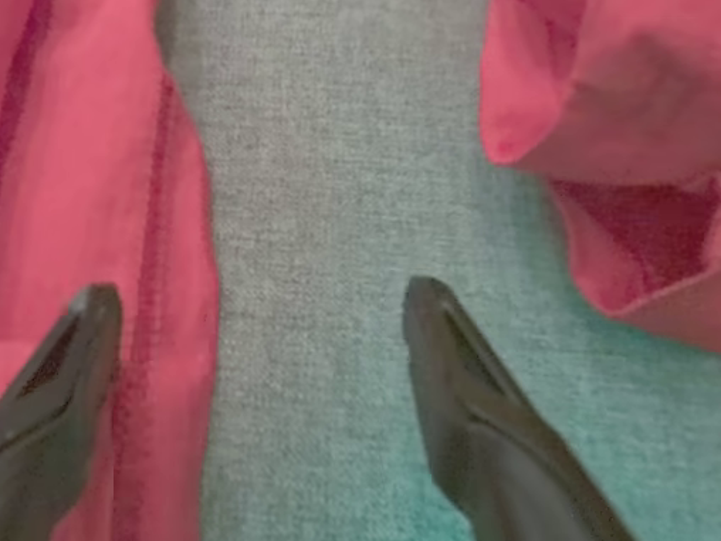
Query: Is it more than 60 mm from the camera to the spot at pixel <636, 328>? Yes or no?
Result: Yes
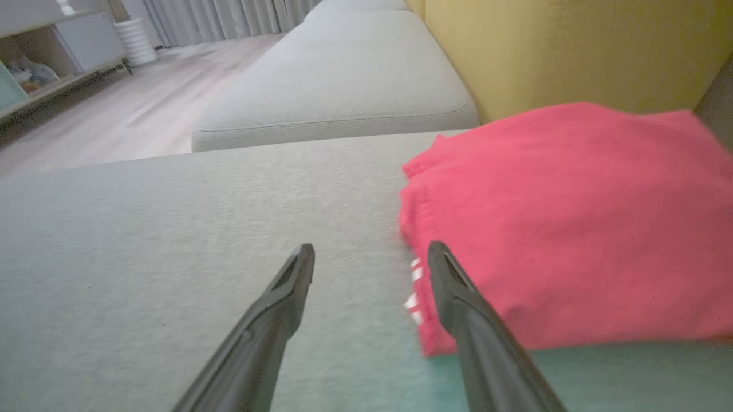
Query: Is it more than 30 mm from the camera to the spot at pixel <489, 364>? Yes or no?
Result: Yes
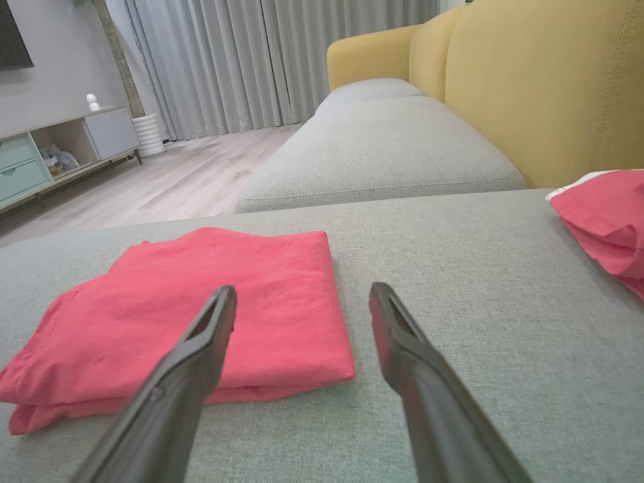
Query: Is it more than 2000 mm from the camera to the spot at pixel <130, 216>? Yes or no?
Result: No
